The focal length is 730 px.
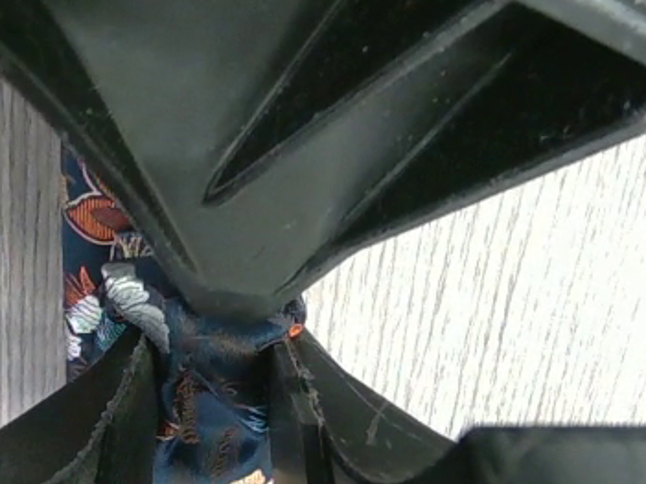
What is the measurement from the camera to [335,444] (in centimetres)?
8.0

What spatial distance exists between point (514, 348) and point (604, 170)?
4.8 centimetres

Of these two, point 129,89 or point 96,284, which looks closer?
point 129,89

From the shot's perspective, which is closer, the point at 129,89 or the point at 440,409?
the point at 129,89

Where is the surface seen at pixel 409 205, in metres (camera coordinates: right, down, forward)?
(0.010, -0.005, 0.091)

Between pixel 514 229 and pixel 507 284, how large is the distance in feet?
0.046

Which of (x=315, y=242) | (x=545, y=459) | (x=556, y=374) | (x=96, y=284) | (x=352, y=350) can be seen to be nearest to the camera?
(x=545, y=459)

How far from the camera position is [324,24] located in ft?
0.235

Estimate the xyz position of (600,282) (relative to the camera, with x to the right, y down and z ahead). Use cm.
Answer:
(6.7, 1.0, 18.6)

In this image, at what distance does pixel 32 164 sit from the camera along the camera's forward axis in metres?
0.134

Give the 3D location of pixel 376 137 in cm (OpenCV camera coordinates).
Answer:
(0.6, -1.2, 8.6)

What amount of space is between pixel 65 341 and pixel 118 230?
3.3cm

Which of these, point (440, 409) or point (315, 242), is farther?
point (440, 409)

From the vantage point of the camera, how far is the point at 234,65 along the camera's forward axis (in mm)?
73

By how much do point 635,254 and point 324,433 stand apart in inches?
5.05

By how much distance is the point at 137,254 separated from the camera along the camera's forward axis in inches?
5.18

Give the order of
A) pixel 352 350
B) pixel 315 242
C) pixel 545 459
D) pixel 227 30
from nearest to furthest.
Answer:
pixel 545 459 < pixel 227 30 < pixel 315 242 < pixel 352 350

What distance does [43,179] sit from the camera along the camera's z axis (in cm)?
13.6

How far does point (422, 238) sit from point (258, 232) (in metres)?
0.076

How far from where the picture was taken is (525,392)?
0.628ft

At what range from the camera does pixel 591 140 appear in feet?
0.237

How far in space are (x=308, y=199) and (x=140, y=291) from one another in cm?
4.8

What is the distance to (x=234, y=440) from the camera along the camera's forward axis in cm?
13.7
